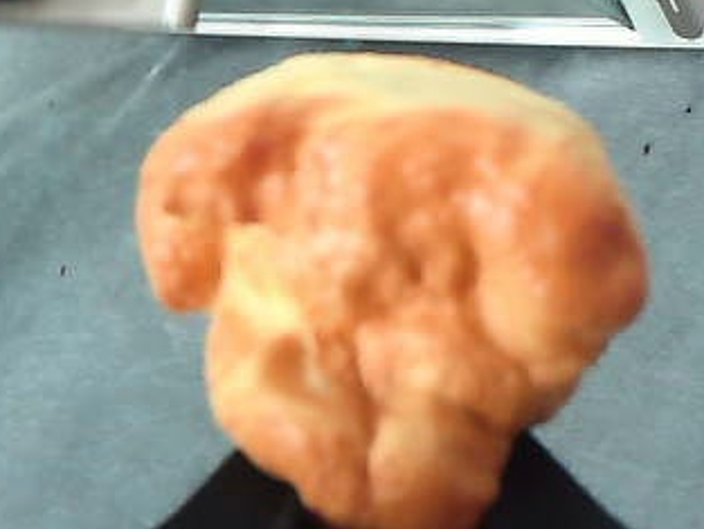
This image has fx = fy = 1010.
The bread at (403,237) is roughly 42 millimeters across.
